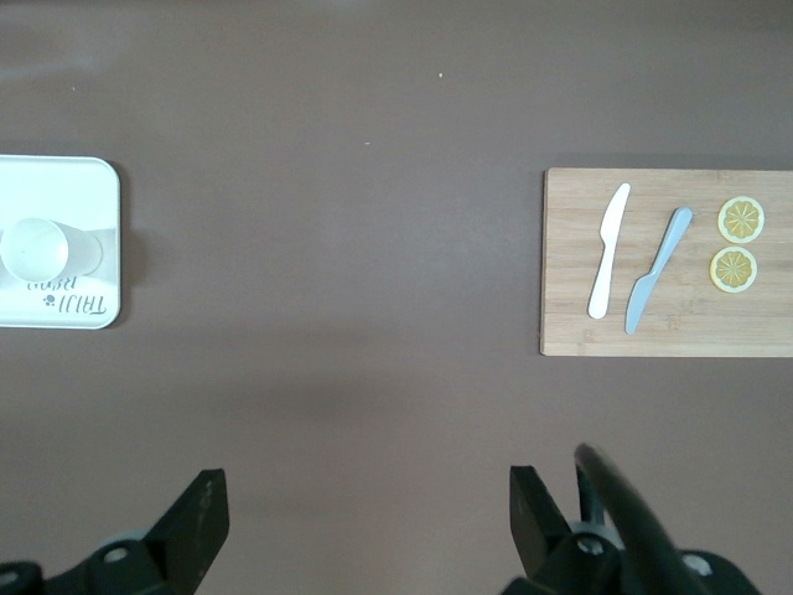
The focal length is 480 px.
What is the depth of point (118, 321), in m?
0.63
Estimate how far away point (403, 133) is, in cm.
61.6
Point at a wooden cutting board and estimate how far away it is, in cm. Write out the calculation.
Pixel: (692, 319)
Edges: (666, 355), (668, 170)
Size in the image = √((668 − 666)² + (355 − 170)²) = 185 px
Physical size ≈ 23.7 cm
Depth = focal length × physical size ÷ size in the image = 480 × 23.7 ÷ 185 = 61.5 cm
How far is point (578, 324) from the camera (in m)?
0.62
